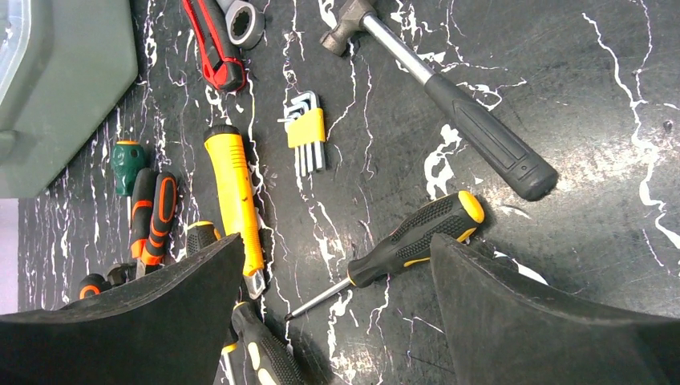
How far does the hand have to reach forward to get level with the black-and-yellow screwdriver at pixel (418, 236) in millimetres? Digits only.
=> 14
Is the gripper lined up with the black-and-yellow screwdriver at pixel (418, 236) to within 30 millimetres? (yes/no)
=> No.
